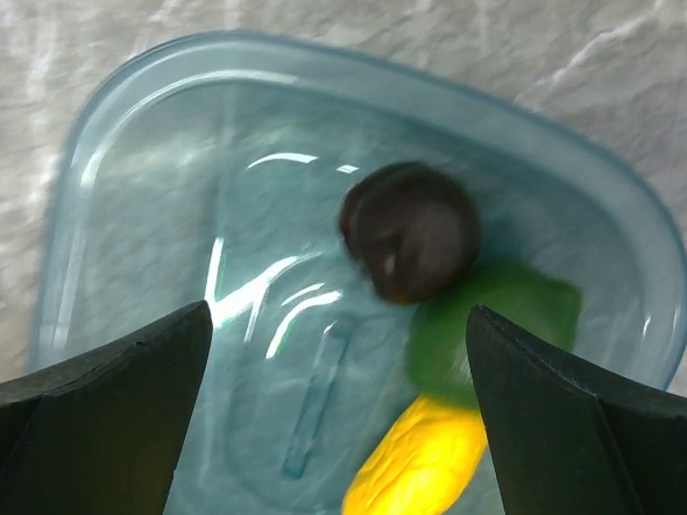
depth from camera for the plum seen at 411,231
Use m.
0.188
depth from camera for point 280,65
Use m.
0.172
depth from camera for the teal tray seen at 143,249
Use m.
0.265
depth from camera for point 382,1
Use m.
0.217
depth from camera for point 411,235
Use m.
0.188
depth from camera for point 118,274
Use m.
0.271
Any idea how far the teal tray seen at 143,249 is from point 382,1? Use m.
0.184
